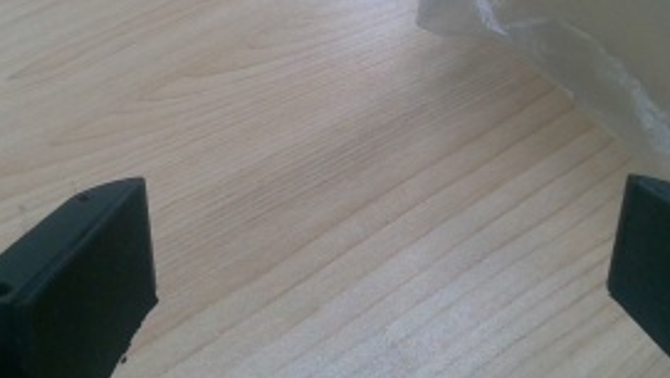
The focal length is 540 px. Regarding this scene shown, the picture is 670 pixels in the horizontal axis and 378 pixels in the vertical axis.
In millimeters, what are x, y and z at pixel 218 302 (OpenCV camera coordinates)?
(-37, 37, 173)

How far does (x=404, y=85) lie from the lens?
219 millimetres

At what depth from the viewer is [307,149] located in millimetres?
205

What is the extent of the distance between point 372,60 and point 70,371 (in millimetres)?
185

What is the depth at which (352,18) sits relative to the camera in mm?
245

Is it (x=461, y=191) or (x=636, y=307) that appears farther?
(x=461, y=191)

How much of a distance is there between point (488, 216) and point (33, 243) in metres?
0.14

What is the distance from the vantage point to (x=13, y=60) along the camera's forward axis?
0.25 metres

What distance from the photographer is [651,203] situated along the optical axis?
89 millimetres

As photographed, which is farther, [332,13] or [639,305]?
[332,13]

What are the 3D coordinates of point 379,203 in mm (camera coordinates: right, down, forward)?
(15, 5, 188)

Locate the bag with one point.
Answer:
(641, 11)

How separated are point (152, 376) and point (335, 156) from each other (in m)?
0.10

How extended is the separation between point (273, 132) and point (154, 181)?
0.05 metres

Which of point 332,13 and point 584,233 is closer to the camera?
point 584,233

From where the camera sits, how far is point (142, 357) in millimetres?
166

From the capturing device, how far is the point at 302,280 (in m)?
0.17

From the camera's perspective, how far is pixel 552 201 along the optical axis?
18.2 cm
